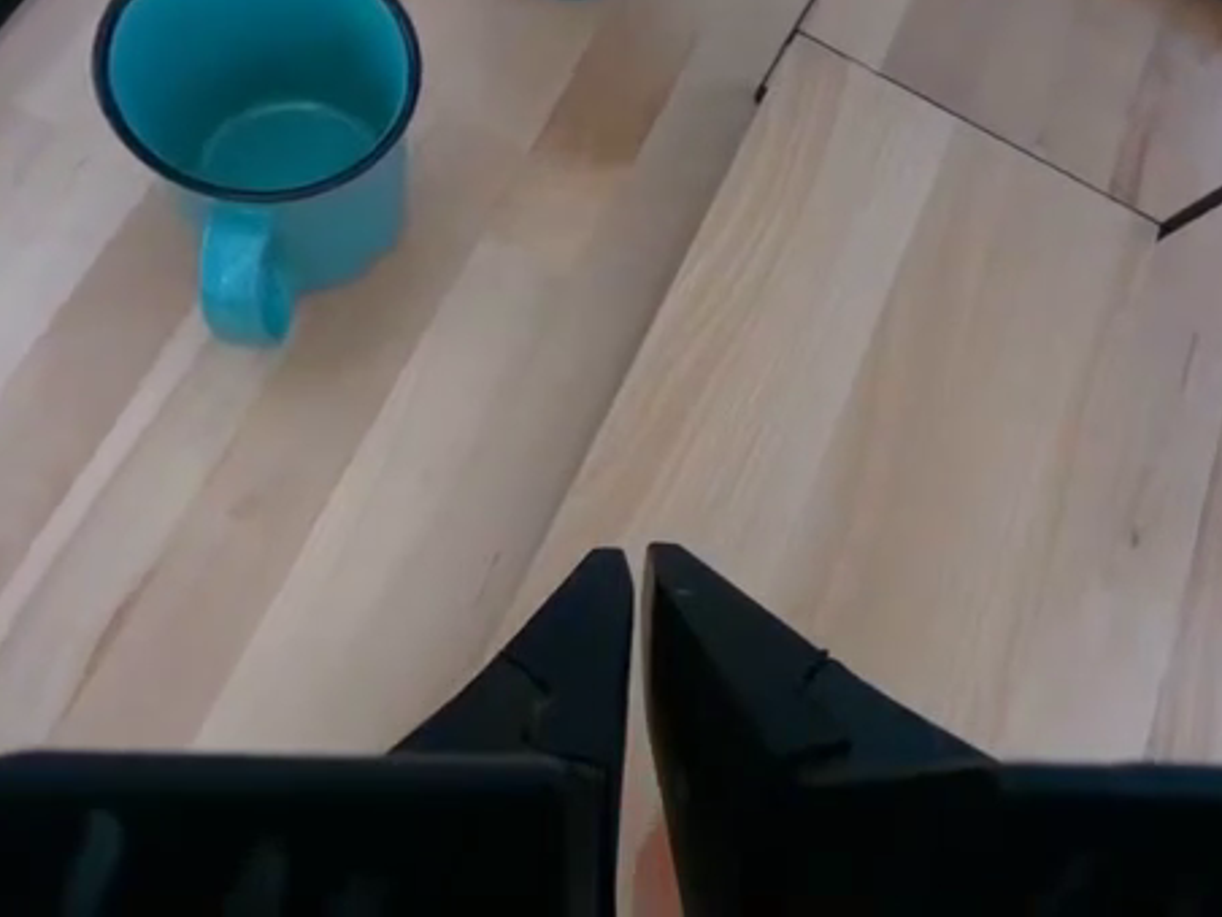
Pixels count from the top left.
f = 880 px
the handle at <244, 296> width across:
3.0 centimeters
